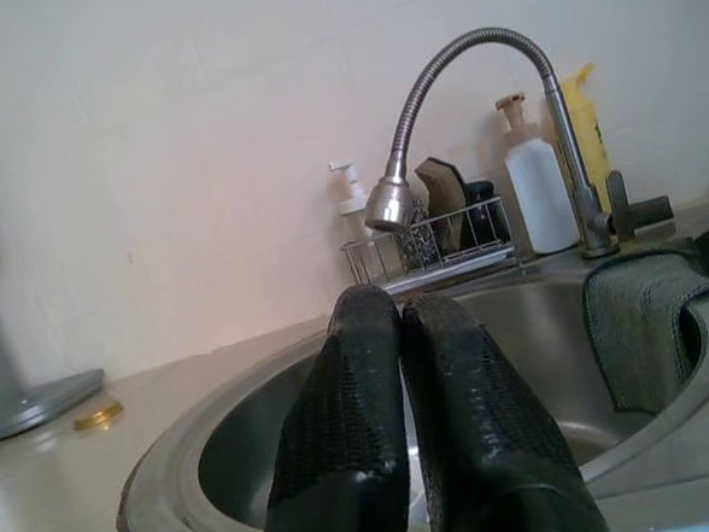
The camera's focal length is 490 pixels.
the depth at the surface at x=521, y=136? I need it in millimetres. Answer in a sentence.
In this image, the depth of the surface at x=521, y=136 is roughly 575 mm.
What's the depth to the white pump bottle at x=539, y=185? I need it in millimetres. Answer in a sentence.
In this image, the depth of the white pump bottle at x=539, y=185 is roughly 564 mm.
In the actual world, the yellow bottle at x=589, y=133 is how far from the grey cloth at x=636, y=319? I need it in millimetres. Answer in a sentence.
The distance from the yellow bottle at x=589, y=133 to the grey cloth at x=636, y=319 is 281 mm.
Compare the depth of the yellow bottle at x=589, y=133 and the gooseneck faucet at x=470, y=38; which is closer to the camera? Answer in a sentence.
In the comparison between the yellow bottle at x=589, y=133 and the gooseneck faucet at x=470, y=38, the closer to the camera is the gooseneck faucet.
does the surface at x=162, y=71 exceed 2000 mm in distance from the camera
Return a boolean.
false
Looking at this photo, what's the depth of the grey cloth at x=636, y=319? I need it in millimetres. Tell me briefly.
The grey cloth at x=636, y=319 sits 372 mm from the camera.
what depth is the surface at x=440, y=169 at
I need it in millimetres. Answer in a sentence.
The distance between the lens and the surface at x=440, y=169 is 566 mm.
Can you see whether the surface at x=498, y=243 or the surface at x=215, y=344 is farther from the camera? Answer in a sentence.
In this photo, of the surface at x=498, y=243 and the surface at x=215, y=344, the more distant one is the surface at x=215, y=344.
